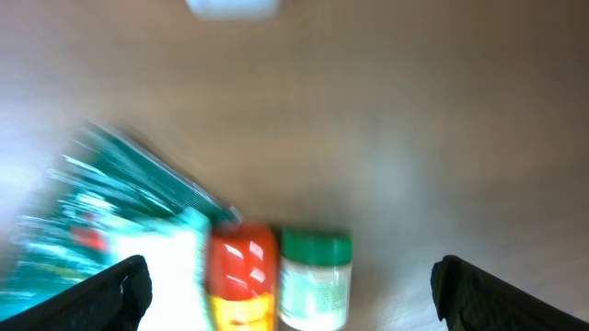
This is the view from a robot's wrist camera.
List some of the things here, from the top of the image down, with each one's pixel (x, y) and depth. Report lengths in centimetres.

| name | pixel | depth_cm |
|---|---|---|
| green plastic bag | [106, 189] | 25.4 |
| white object | [175, 257] | 27.5 |
| red and yellow bottle | [242, 274] | 23.8 |
| white bottle with green cap | [316, 277] | 25.1 |
| white object | [313, 298] | 25.3 |

